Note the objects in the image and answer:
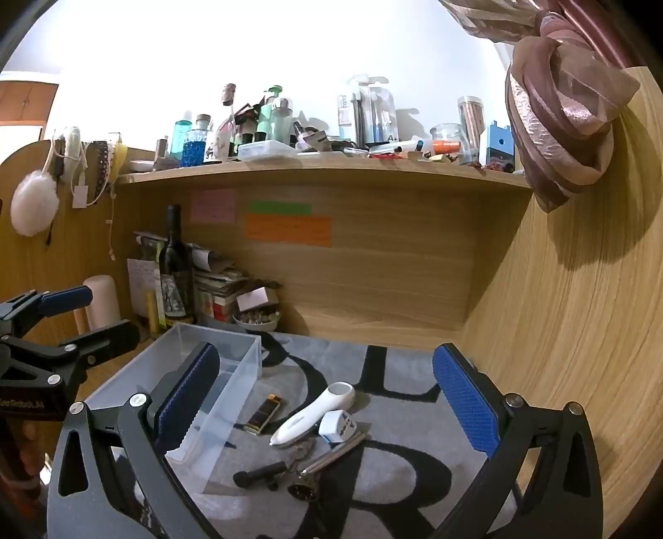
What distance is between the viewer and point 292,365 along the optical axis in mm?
447

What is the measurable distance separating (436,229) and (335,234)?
0.215 metres

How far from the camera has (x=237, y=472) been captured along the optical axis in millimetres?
203

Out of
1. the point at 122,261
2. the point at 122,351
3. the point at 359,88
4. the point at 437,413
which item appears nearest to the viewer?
the point at 122,351

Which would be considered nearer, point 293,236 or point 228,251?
point 293,236

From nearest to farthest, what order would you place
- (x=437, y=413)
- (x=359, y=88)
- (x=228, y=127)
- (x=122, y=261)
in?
(x=437, y=413) < (x=228, y=127) < (x=359, y=88) < (x=122, y=261)

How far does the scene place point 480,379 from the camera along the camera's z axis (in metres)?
0.076

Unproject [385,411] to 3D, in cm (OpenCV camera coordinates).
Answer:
(9.0, 20.4, 33.7)

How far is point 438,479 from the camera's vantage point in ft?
0.671

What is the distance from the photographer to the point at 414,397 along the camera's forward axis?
0.366m

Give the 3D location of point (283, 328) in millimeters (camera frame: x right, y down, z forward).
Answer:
(-103, 131, 618)

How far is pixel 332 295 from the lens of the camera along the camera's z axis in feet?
1.882

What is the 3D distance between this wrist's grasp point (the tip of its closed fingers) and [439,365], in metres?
0.057

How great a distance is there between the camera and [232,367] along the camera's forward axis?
0.403 m

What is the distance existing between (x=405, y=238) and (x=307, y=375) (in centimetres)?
33.0

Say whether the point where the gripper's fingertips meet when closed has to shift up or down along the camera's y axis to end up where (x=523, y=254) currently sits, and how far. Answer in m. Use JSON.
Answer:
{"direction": "up", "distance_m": 0.066}

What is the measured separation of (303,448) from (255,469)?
0.218 ft

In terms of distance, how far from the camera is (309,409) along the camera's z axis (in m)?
0.311

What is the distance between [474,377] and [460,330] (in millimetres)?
515

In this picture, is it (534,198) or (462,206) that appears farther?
(462,206)

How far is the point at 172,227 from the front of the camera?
0.430 m

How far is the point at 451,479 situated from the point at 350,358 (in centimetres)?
30.5

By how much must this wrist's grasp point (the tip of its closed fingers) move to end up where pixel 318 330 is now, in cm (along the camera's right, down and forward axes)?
(-1.7, 9.4, 47.0)

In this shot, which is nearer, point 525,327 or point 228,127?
point 525,327

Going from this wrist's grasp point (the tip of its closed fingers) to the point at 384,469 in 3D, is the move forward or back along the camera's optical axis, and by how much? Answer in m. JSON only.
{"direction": "forward", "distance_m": 0.103}

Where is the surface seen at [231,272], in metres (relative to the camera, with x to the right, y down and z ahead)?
(-0.218, -0.007, 0.565)

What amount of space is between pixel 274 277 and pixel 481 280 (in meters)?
0.456
